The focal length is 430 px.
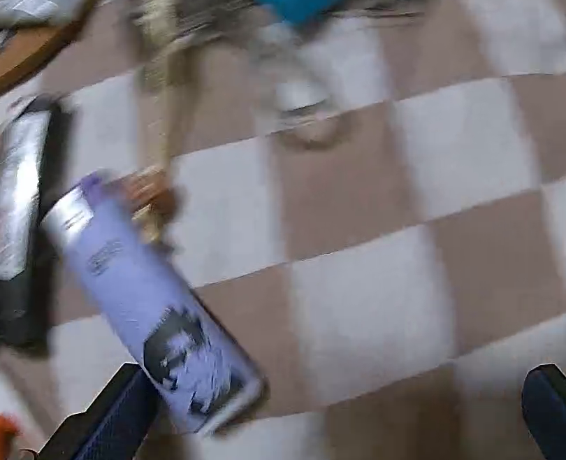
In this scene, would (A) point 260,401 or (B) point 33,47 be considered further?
(B) point 33,47

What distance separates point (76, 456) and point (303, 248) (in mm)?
77

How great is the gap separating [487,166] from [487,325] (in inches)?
1.87

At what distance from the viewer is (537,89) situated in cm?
12.2

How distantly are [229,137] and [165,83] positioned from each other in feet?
0.09

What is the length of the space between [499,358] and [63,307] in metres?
0.13

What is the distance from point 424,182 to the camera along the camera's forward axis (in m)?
0.12

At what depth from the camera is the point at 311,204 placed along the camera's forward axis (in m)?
0.12

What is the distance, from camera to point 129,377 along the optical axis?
4.02 inches

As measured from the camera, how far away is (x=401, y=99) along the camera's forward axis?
0.12m

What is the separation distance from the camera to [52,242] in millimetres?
122

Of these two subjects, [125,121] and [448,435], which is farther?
[125,121]

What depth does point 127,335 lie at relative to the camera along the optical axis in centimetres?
10.6

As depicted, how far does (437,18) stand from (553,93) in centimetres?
4.8

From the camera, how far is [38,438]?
0.11 meters

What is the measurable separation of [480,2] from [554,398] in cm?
13.4

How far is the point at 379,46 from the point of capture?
12.8 centimetres

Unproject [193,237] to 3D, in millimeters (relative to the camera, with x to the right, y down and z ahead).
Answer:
(-25, 2, 120)

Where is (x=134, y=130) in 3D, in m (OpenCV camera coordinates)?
(-0.048, -0.032, 0.130)

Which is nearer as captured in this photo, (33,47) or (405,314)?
(405,314)

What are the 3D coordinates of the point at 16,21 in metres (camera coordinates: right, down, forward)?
(-0.107, -0.080, 0.131)
